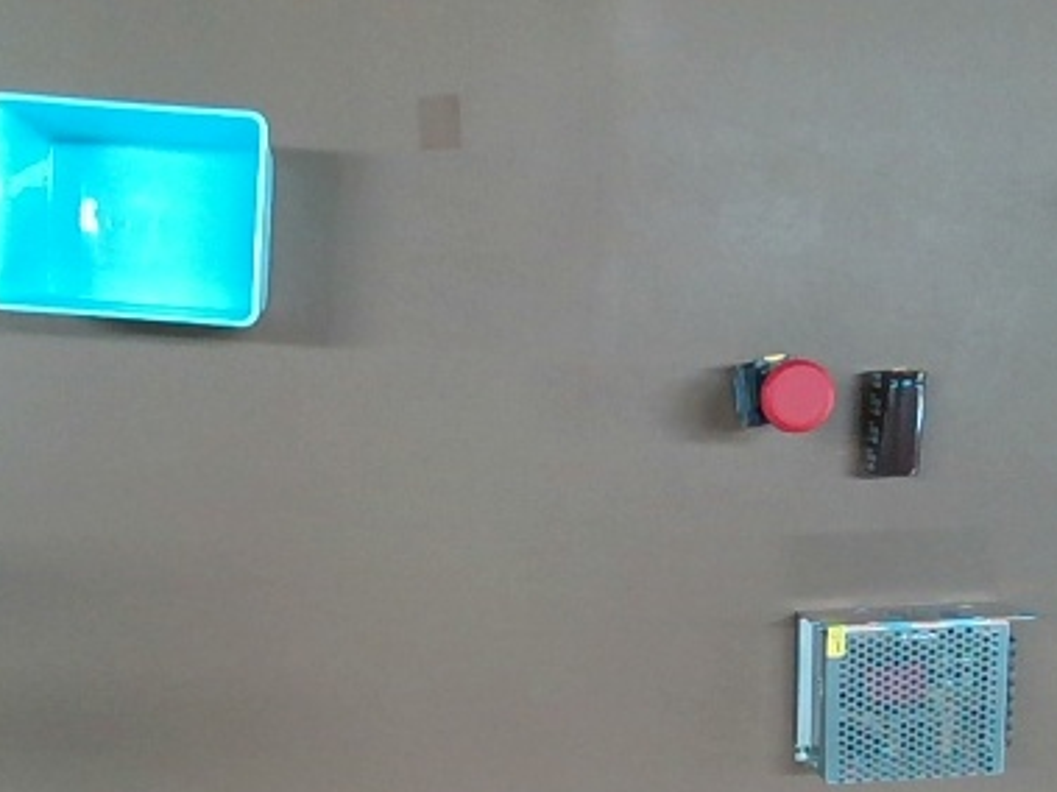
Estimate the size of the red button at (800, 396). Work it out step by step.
Actual size: about 3.8 cm
Opposite edges: (762, 396), (835, 396)
Apparent size = 835 - 762 = 73 px
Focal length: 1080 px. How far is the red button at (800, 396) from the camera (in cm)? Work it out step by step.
Depth = focal length * actual size / apparent size = 1080 * 3.8 / 73 = 56.2 cm
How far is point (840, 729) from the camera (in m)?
0.639
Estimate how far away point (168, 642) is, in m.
0.663
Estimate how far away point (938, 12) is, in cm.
60.1
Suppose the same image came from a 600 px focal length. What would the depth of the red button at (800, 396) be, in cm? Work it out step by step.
Depth = focal length * actual size / apparent size = 600 * 3.8 / 73 = 31.2 cm
